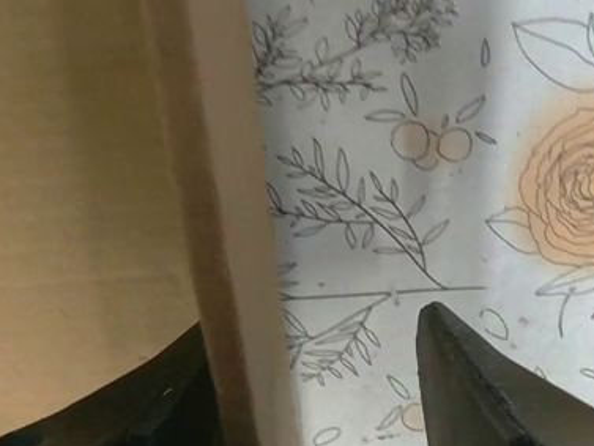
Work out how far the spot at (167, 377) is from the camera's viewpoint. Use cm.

About 10.0 cm from the camera.

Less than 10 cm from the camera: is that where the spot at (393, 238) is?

Nope

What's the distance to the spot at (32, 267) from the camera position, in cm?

About 16.4 cm from the camera.

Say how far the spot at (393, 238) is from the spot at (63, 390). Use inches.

approx 3.6 in

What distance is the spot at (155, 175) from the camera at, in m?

Approximately 0.157 m.

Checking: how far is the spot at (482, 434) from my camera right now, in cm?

I'd estimate 8.2 cm.

